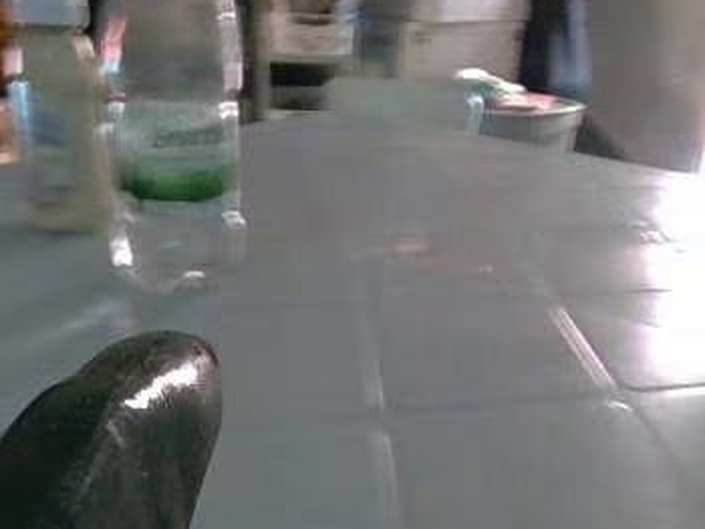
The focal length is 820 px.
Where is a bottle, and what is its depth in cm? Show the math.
Pixel: (170, 31)
Opposite edges: (103, 70), (239, 63)
Size in the image = √((239 - 103)² + (70 - 63)²) = 136 px
Real size ≈ 6.6 cm
Distance = focal length × real size / size in the image = 820 × 6.6 / 136 = 39.8 cm
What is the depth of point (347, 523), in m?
0.266
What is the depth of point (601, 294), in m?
0.473
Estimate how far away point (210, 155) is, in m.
0.411
